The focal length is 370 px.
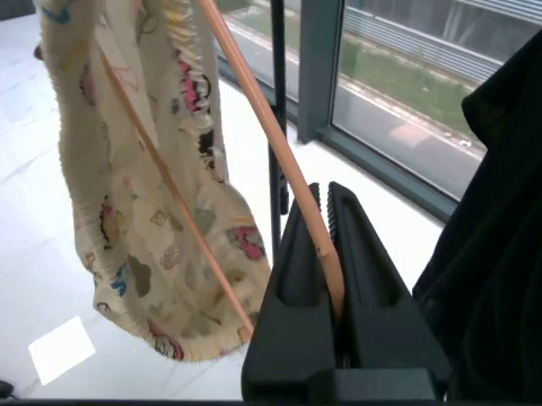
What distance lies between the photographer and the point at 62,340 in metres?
1.041

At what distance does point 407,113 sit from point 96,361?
4.650ft

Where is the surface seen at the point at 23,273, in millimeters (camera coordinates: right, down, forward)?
(-799, 228, 1220)

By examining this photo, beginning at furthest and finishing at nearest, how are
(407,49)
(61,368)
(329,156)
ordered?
(329,156)
(407,49)
(61,368)

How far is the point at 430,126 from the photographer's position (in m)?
1.456

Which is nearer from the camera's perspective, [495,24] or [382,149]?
[495,24]

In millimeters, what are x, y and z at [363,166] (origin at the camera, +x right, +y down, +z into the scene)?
(467, -185, 1822)

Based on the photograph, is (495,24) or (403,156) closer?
(495,24)

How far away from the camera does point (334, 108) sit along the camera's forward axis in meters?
1.865

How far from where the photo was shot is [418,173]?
1615mm

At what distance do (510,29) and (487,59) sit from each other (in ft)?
0.354

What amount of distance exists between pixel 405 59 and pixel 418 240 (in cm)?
73.6

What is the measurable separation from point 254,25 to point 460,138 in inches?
51.21

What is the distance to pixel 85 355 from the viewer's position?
3.297 ft

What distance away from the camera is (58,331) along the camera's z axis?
1063 mm

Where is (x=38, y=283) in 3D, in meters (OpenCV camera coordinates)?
(-0.728, 0.254, 1.185)

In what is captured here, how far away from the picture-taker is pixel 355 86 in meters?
1.682

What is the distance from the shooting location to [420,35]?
4.326ft

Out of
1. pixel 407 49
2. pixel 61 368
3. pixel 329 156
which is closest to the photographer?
pixel 61 368

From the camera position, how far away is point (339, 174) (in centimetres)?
179.4

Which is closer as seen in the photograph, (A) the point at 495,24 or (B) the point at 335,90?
(A) the point at 495,24

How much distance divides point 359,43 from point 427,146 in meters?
0.531

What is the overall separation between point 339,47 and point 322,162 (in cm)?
55.2
